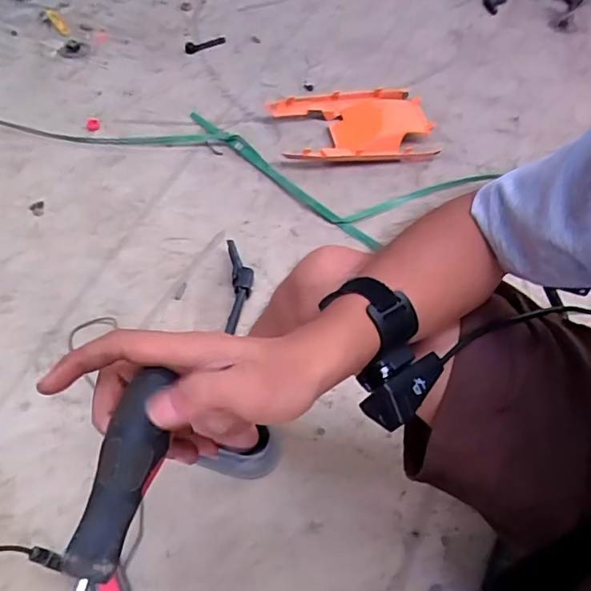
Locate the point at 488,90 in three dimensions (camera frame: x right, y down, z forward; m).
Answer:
(0.533, -0.566, 1.440)

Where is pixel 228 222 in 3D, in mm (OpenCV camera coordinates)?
(-143, -157, 1120)

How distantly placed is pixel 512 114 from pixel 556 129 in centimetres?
11.5

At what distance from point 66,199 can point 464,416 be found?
3.412 ft

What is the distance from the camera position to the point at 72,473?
0.783 meters

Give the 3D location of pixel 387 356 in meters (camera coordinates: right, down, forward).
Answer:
(0.065, 0.043, 0.369)

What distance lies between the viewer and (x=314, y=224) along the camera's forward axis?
1143 mm

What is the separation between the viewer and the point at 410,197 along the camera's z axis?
1.156 metres

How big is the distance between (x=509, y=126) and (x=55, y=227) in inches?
44.27

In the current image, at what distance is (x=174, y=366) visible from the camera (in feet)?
0.927

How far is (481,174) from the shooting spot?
3.944 ft

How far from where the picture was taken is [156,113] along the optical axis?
1.411 meters

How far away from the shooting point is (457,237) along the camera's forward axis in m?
0.400

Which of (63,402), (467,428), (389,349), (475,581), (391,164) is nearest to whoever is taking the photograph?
(389,349)

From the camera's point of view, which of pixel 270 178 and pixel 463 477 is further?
pixel 270 178

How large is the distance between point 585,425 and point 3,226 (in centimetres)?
114.8

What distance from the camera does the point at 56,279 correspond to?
1036 millimetres

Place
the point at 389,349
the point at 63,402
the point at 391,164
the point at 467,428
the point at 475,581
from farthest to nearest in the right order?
the point at 391,164 → the point at 63,402 → the point at 475,581 → the point at 467,428 → the point at 389,349

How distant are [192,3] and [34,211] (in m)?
1.432

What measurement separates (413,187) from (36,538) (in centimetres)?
99.9

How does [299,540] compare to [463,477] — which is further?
[299,540]

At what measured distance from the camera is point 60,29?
176.2 cm

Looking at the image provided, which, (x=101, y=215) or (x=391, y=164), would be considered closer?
(x=101, y=215)
